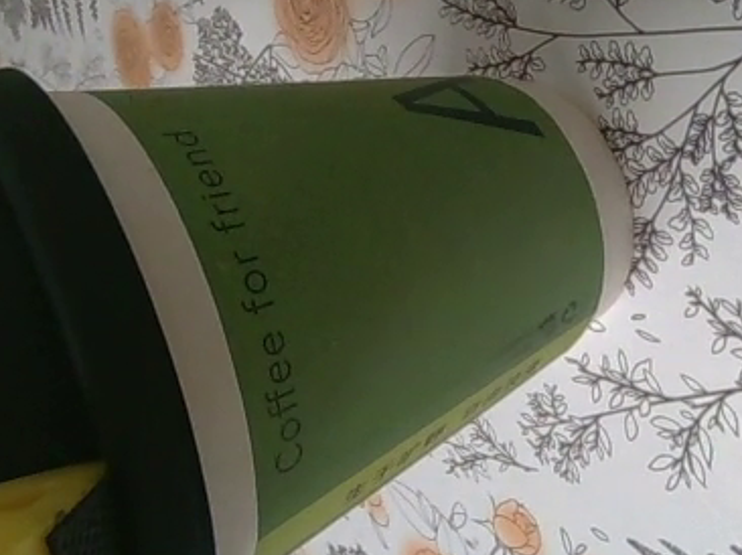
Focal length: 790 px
What move do the gripper fingers need, in their own frame, to reach the green cup seen at (390, 288)? (in inches) Round it.
=> left by 1 inch / up by 0 inches / forward by 1 inch
